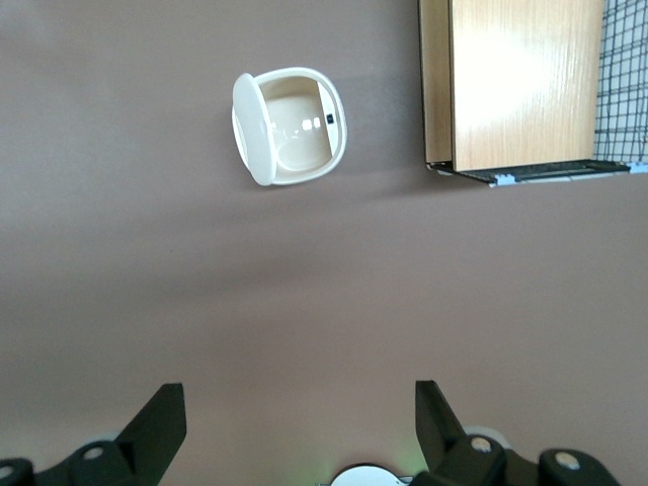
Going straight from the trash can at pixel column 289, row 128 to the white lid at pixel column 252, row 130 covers 11 centimeters.
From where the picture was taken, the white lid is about 44 centimeters away.
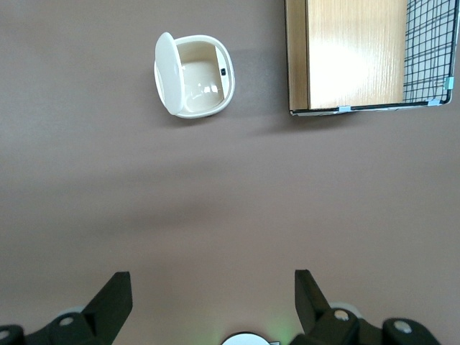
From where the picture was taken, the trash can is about 57 centimeters away.
